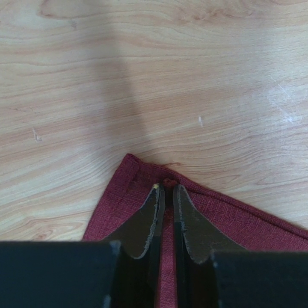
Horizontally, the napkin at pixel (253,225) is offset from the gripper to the right.
